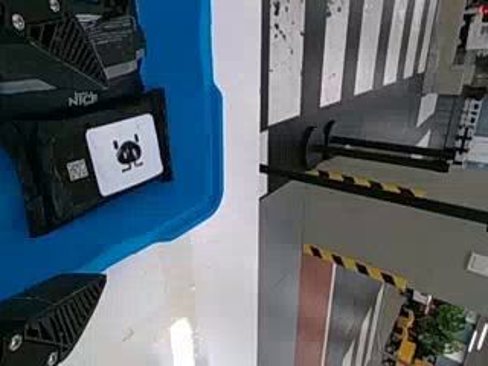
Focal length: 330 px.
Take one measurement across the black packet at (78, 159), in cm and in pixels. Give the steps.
Actual size ≈ 13.1 cm
Endpoints: (20, 180), (166, 130)
Size in the image = √((166 − 20)² + (180 − 130)²) = 154 px
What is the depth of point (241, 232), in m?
0.517
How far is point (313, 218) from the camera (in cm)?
261.3
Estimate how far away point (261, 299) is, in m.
2.424
